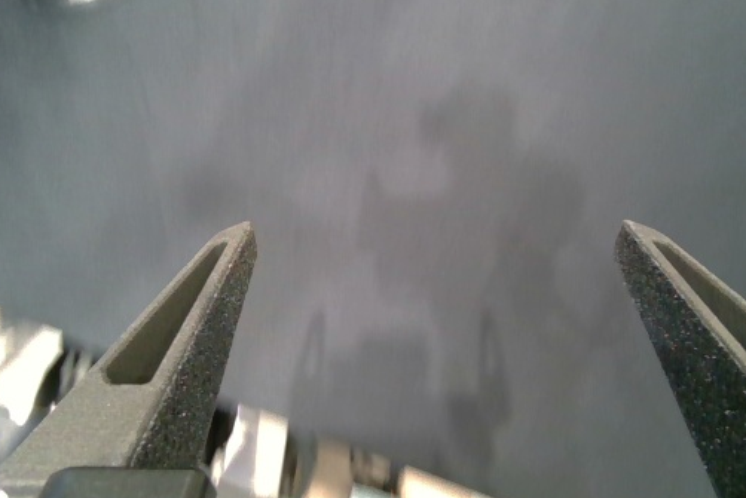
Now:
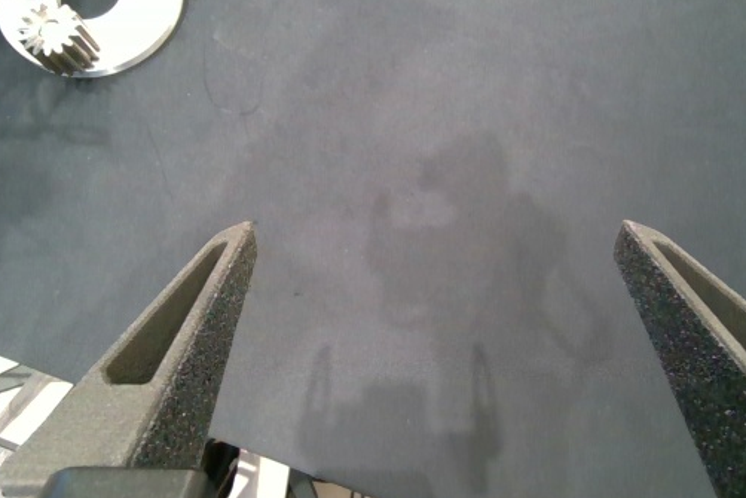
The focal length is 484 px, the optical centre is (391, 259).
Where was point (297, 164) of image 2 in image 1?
[297, 100]
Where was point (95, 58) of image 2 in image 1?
out of view
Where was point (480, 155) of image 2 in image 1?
[500, 97]
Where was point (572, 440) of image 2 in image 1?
[583, 408]
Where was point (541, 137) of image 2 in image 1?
[569, 79]
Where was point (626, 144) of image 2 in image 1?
[662, 91]
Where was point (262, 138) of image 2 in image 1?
[258, 70]
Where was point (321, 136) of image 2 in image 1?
[324, 69]
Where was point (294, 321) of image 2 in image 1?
[291, 273]
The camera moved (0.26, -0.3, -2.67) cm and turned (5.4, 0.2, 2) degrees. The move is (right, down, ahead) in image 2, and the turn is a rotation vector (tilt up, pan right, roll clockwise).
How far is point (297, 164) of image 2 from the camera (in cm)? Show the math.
Match in image 1: (297, 100)
Lens distortion: small
Without the rotation = (297, 100) rotated by (-5.4, -0.2, -2) degrees = (293, 152)
Disparity in y = 152 − 164 = -12 px
Pixels from centre = 152 − 259 = -107 px
Depth = (focal length × move down − pixels from centre × move ahead) ÷ disparity = (484 × (-0.3) − (-107) × (-2.67)) ÷ (-12) = (-145.2 − 285.69) ÷ (-12) = -430.89 ÷ (-12) = 35.9 cm
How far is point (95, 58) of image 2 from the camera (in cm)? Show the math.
Match in image 1: out of view, so can't triangulate
Depth by eye ≈ 35.8 cm
